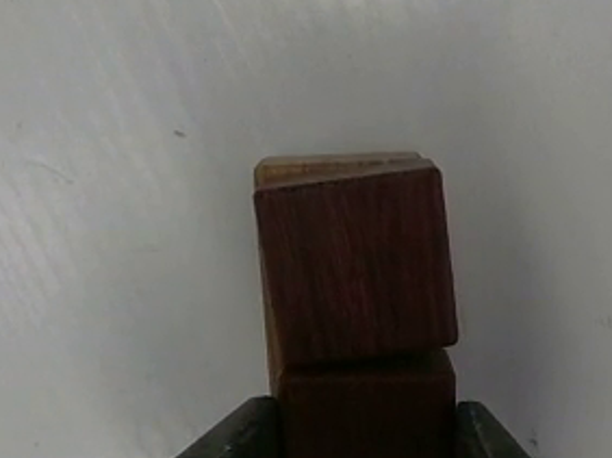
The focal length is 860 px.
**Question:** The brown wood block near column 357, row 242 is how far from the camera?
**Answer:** about 0.14 m

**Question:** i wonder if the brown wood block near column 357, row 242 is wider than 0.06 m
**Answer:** no

